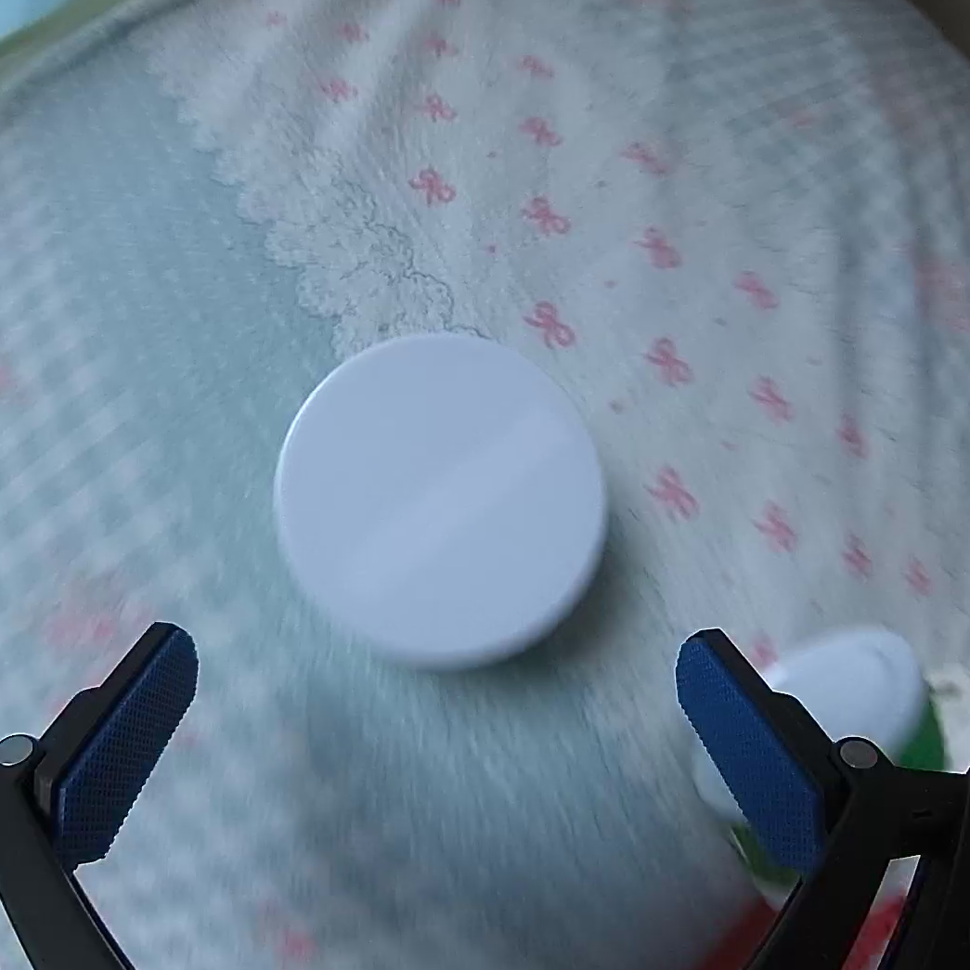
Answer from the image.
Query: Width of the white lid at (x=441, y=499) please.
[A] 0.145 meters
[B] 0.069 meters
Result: B
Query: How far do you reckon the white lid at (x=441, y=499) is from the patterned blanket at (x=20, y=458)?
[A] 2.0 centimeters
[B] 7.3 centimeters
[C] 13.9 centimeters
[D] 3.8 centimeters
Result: C
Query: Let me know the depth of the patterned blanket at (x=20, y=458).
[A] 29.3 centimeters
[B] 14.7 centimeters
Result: B
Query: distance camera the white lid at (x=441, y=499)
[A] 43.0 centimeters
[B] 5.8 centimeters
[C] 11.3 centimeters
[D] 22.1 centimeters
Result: C
